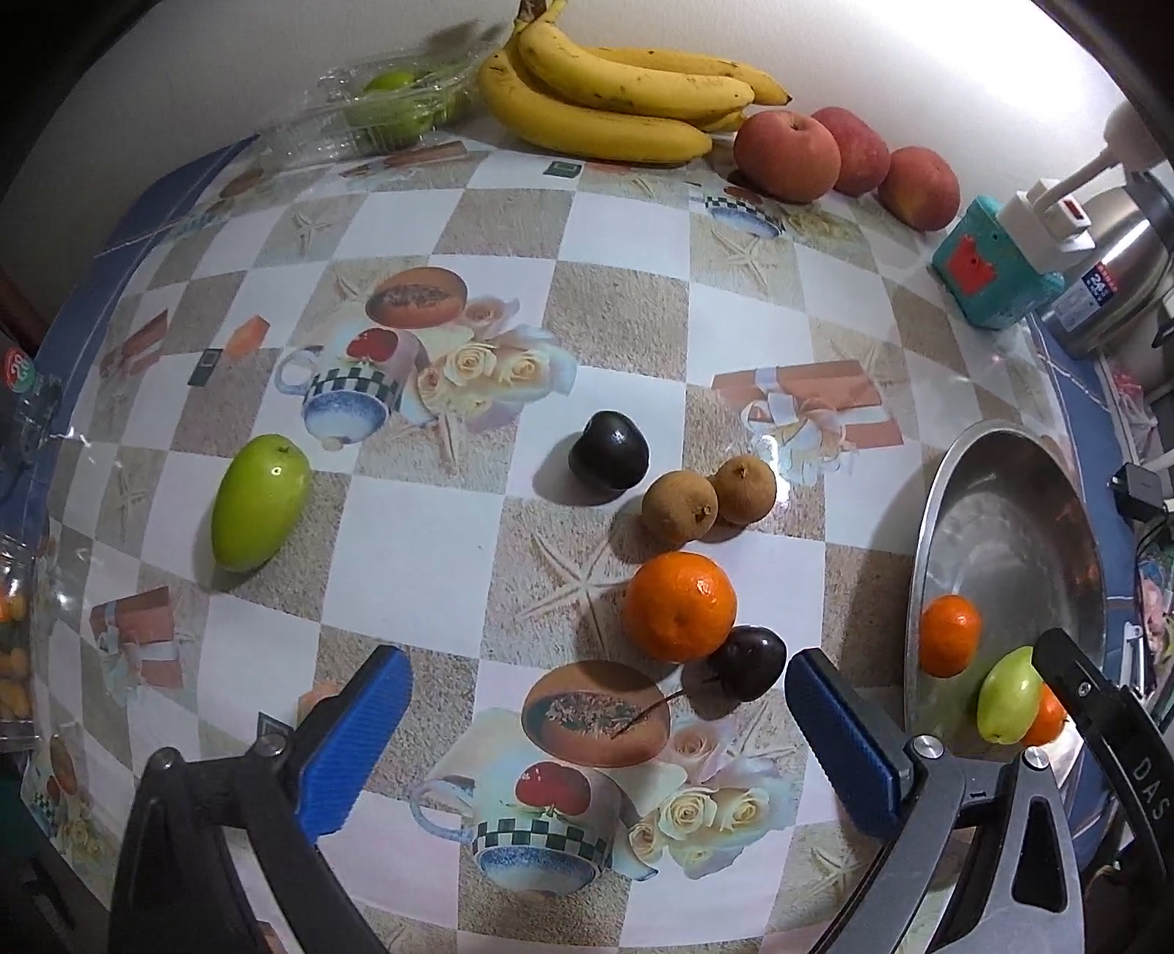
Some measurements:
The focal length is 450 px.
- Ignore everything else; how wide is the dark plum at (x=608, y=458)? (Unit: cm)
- About 2.7 cm across.
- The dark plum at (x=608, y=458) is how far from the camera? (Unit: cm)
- Maybe 15.5 cm.
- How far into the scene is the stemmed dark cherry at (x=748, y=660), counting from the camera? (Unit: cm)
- Looks like 14.0 cm.
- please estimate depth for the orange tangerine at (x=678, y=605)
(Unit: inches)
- About 5.2 in from the camera.
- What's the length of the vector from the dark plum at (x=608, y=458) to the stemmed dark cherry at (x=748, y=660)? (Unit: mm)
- Estimated: 85 mm.
